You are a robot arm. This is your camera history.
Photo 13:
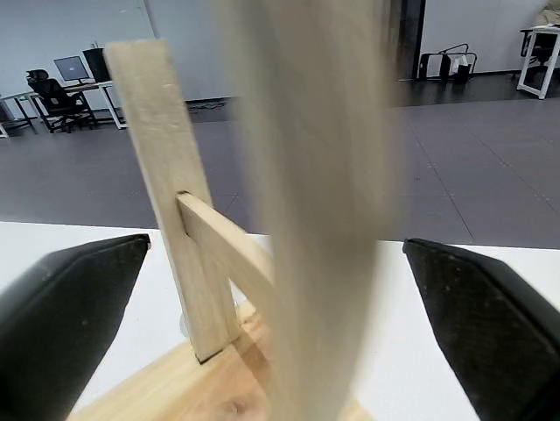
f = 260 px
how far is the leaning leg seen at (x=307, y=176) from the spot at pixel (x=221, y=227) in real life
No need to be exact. 0.07 m
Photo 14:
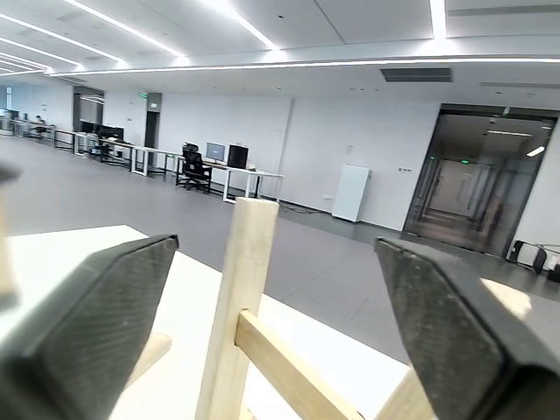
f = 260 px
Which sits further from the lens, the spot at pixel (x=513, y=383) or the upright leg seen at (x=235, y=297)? The upright leg seen at (x=235, y=297)
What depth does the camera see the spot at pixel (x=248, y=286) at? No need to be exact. 0.21 m
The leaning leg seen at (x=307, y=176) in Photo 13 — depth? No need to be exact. 0.06 m
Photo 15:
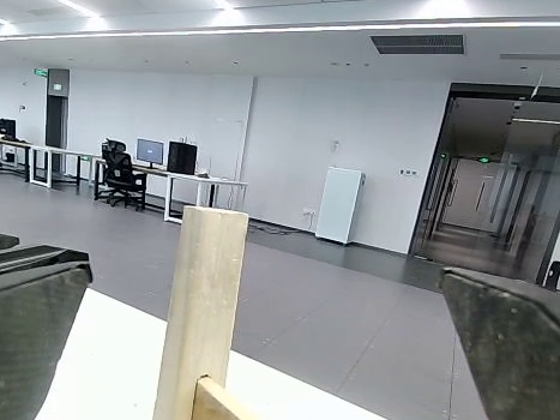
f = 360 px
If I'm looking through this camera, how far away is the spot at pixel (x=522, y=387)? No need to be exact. 0.06 m
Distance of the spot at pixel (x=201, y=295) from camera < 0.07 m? No
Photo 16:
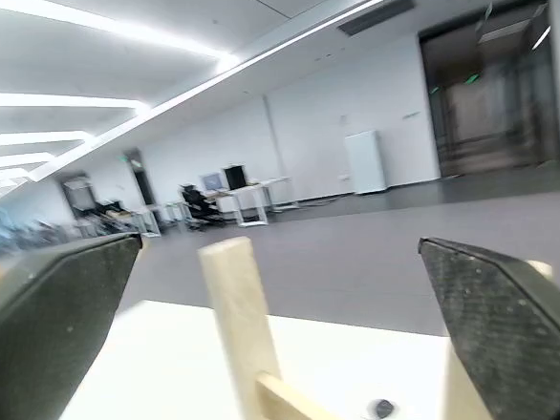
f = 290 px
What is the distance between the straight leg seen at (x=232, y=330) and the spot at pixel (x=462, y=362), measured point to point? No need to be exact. 0.15 m
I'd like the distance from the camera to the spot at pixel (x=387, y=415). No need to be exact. 0.29 m
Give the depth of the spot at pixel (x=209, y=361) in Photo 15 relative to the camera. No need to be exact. 0.19 m
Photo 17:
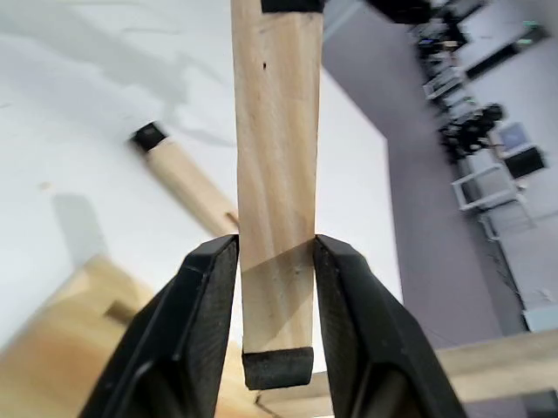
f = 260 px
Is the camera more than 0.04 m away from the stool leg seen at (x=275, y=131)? Yes
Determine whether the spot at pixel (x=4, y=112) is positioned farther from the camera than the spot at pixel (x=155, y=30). No
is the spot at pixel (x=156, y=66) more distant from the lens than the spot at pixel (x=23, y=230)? Yes
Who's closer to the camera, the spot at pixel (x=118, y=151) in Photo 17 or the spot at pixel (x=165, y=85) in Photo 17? The spot at pixel (x=118, y=151) in Photo 17
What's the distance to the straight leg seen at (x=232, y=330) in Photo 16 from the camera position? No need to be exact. 0.19 m
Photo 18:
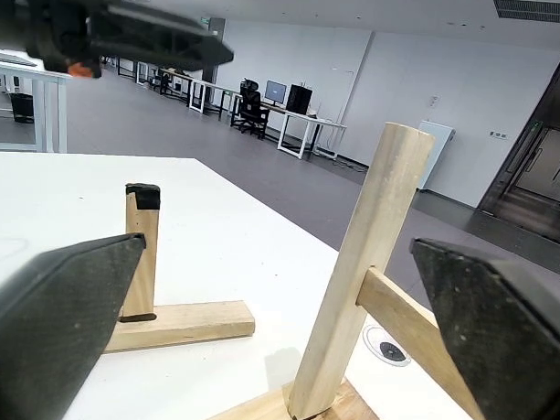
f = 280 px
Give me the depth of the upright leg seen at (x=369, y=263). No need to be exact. 0.18 m
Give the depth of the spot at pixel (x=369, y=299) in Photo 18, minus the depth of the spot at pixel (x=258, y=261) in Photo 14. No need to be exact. -0.04 m
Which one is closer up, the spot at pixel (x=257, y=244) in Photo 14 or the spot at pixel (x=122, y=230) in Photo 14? The spot at pixel (x=257, y=244) in Photo 14
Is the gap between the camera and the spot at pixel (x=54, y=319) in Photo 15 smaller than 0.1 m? Yes
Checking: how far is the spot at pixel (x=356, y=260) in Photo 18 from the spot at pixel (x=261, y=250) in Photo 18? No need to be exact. 0.28 m
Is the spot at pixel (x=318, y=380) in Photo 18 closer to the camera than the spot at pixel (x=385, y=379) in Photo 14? Yes
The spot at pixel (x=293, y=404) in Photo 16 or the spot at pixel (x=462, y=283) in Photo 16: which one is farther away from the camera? The spot at pixel (x=293, y=404) in Photo 16
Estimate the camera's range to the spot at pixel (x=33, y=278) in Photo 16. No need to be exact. 0.06 m
